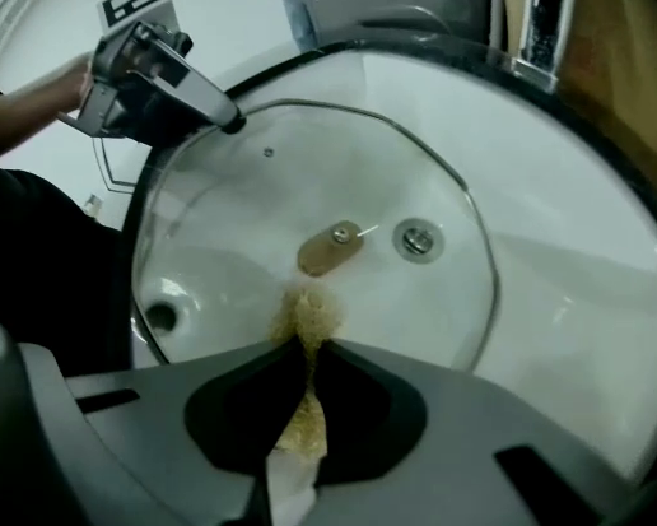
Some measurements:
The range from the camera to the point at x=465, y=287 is 17.6cm.
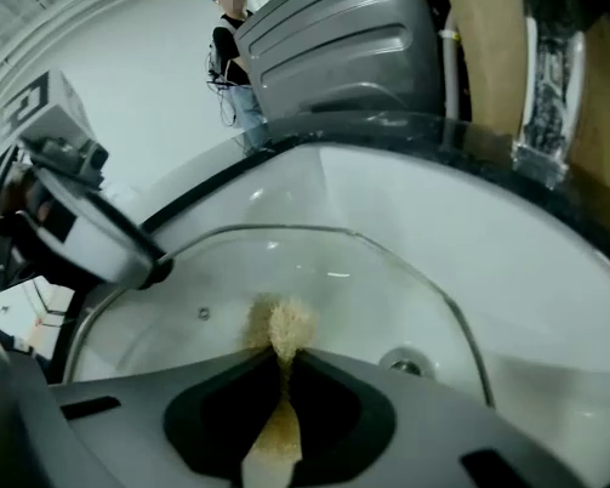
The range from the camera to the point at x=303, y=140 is 20.5cm.
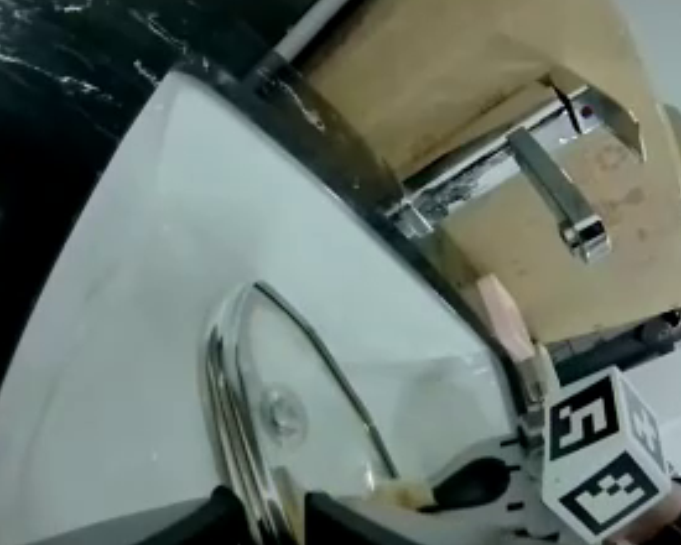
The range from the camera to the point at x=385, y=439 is 38.8cm.
